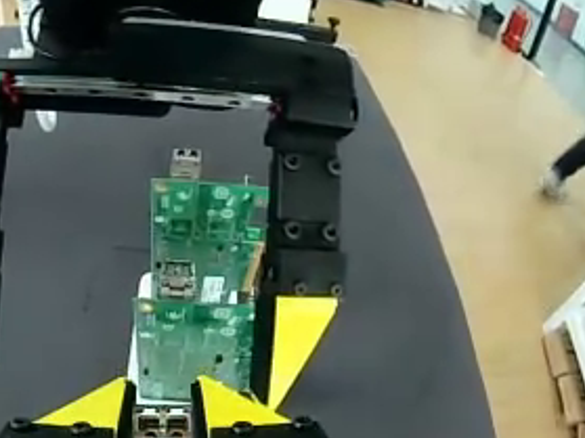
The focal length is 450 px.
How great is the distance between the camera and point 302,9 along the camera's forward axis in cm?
235.5

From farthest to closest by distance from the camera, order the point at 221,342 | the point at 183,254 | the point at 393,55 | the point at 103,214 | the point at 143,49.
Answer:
the point at 393,55 → the point at 103,214 → the point at 183,254 → the point at 221,342 → the point at 143,49

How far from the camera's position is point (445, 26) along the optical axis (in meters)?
3.628

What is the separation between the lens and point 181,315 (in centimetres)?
19.0

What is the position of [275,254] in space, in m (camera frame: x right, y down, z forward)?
(-0.005, 0.010, 0.129)

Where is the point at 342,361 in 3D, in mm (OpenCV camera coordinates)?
(44, 113, 343)

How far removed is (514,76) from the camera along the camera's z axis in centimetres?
321.0

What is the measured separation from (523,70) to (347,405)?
13.119 ft

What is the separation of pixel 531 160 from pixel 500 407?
1582mm

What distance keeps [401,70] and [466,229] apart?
4.295 ft

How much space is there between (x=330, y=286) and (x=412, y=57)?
9.936ft

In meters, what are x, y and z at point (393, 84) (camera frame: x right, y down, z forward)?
(0.606, -0.756, 2.437)

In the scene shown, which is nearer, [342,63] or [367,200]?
[342,63]

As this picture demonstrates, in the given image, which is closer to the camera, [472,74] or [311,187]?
[311,187]

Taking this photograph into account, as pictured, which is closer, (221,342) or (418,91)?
(221,342)

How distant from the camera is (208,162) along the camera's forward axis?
0.469 m

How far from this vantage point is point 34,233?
0.350m

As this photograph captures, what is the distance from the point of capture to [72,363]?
28.2 cm

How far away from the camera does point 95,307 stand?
1.047ft

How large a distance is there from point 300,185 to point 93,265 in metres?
0.276

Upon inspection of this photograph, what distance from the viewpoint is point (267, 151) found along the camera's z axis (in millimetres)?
503

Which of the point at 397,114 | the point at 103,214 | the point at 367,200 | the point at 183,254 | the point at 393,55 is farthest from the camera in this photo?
the point at 393,55

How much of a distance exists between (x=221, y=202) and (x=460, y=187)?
1.844 metres
